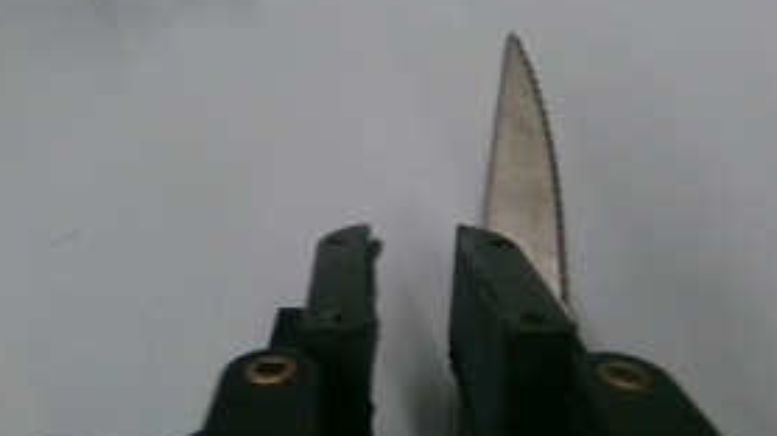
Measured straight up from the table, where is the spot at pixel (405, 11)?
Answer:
around 0.0 cm
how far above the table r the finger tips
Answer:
around 2.0 cm
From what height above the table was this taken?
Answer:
around 12.5 cm
